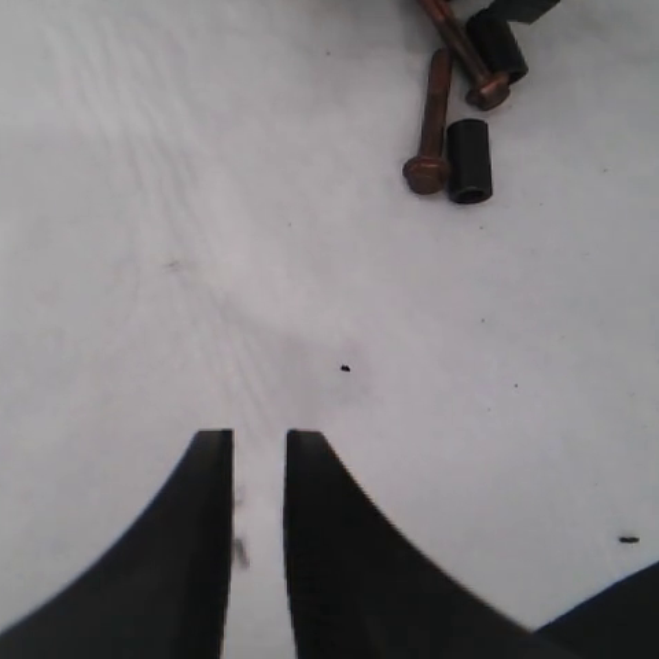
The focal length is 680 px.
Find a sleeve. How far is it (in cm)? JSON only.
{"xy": [470, 144], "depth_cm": 30.7}
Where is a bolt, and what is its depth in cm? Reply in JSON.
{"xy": [431, 124], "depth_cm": 31.6}
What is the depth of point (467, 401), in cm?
28.2
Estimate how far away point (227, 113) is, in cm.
31.2
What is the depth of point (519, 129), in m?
0.350
